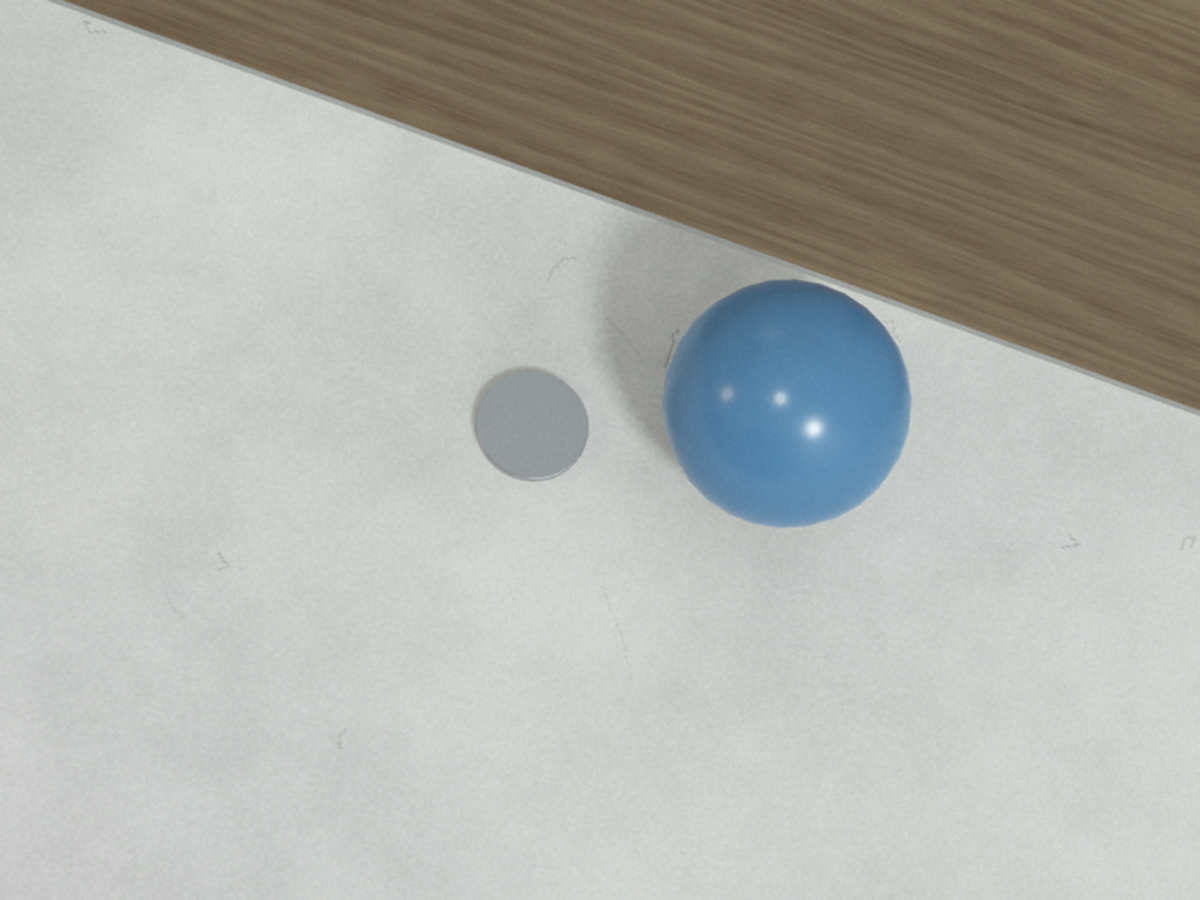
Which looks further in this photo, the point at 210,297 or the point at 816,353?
the point at 210,297

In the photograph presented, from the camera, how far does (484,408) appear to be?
54.4cm

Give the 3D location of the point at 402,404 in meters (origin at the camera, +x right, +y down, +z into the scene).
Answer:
(-0.035, -0.008, 0.544)

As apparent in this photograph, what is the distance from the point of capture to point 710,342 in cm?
51.8

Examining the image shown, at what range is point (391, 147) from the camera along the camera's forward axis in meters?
0.56

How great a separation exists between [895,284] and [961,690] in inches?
35.86

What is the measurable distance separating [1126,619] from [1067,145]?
952 mm

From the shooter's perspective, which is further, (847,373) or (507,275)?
(507,275)

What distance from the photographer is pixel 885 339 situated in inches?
20.56

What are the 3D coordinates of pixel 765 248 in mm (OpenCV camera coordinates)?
(77, -94, 1439)

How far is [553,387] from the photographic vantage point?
1.794 ft

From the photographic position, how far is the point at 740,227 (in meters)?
1.44

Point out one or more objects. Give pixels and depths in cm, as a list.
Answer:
- coin [532,426]: 54.4 cm

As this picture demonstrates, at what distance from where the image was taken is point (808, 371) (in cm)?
51.0

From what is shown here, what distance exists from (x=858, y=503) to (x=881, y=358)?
26 millimetres

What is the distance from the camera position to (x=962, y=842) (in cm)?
53.3

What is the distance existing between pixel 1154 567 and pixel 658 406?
9.4 cm
